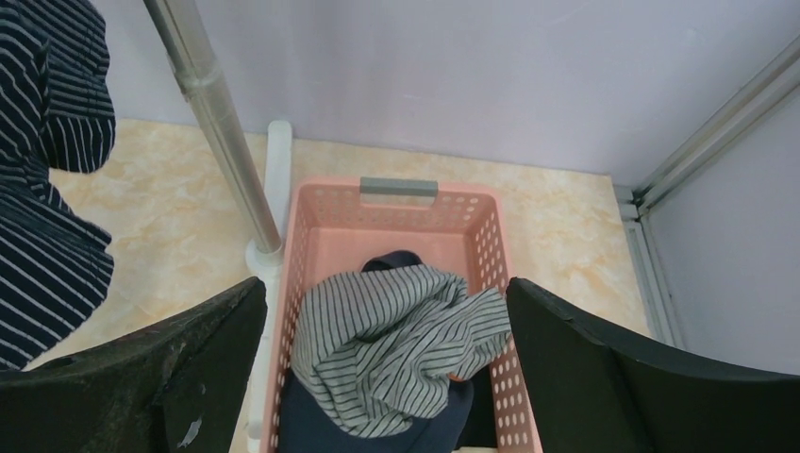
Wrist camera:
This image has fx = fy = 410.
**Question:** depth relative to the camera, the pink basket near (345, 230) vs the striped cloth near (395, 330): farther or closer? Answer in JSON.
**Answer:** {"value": "farther"}

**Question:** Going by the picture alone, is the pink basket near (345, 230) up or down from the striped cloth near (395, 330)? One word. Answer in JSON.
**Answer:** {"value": "up"}

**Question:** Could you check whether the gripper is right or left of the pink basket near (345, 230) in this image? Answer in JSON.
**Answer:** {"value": "right"}

